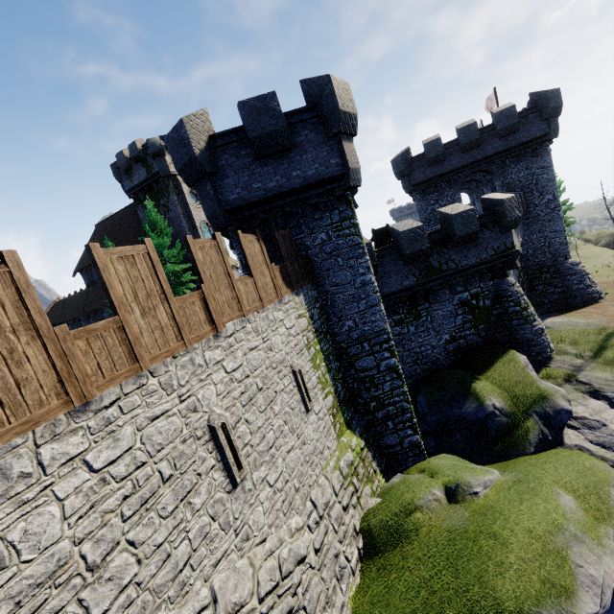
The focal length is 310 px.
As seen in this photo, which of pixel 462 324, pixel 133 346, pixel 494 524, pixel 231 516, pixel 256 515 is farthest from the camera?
pixel 462 324

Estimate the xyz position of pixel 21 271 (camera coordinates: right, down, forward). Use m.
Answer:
(-3.71, -0.47, 3.99)

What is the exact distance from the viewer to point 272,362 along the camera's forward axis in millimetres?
8539

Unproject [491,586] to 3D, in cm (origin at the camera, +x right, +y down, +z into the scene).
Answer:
(419, 635, 697)

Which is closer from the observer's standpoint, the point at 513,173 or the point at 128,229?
the point at 513,173

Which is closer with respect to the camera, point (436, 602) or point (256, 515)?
point (256, 515)

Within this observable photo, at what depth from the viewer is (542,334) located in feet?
58.5

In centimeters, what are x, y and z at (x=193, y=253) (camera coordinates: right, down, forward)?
(-249, -116, 671)

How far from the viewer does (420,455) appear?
13664 mm

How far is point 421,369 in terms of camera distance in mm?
18781

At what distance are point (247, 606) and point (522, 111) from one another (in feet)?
101

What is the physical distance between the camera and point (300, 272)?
36.9 feet

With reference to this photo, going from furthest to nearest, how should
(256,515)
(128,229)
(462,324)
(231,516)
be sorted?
1. (128,229)
2. (462,324)
3. (256,515)
4. (231,516)

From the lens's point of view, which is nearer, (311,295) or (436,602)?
(436,602)

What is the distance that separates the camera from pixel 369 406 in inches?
517

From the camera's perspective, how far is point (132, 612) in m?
4.30

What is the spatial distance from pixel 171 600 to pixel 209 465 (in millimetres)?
1908

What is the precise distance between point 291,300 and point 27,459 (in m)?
7.38

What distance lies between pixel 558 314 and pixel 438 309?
1164cm

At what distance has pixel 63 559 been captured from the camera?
149 inches

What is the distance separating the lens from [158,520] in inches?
192

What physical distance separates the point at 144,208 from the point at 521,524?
40028mm

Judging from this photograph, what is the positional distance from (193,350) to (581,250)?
76068mm
